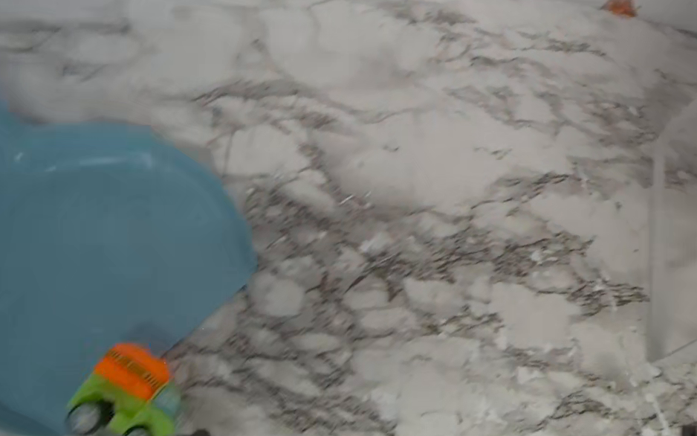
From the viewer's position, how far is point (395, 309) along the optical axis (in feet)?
1.021

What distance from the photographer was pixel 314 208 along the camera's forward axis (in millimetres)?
336

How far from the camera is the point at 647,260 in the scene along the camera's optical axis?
355 mm

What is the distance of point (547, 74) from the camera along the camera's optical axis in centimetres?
43.8

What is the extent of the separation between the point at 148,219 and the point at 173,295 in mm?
46

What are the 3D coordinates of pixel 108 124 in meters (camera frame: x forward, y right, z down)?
(0.323, -0.137, -0.053)

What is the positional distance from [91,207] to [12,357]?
7.7 cm

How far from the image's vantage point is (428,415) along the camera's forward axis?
285 mm

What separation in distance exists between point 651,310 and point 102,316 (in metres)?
0.344

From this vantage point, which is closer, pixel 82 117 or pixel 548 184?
pixel 82 117

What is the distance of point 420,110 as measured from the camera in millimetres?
391

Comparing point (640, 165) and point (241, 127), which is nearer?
point (241, 127)

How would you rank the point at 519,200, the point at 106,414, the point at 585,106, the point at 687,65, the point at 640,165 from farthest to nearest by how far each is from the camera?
the point at 687,65, the point at 585,106, the point at 640,165, the point at 519,200, the point at 106,414

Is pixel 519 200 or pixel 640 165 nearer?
pixel 519 200

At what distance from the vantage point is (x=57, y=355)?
0.912 feet

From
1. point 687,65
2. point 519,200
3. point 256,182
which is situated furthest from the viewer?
point 687,65

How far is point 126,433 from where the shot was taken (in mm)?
243

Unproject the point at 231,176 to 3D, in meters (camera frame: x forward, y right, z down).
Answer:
(0.339, -0.071, -0.026)

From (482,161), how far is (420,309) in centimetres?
12.8

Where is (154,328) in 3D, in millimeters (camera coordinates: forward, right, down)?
(289, -97, 52)

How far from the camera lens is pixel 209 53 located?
0.385m

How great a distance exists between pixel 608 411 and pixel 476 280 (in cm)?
11.1

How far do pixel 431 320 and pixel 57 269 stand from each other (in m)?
0.203
